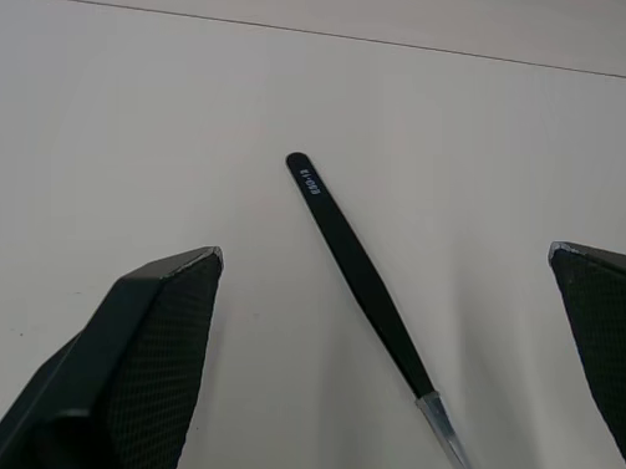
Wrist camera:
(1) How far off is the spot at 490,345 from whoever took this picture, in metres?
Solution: 0.136 metres
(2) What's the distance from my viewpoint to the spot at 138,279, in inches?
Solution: 3.0 inches
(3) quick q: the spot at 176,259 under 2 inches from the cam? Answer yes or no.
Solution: no
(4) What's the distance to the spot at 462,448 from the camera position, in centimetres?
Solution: 12.0 centimetres
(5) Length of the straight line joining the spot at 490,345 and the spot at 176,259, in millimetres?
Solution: 91 millimetres
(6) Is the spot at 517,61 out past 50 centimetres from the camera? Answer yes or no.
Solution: no
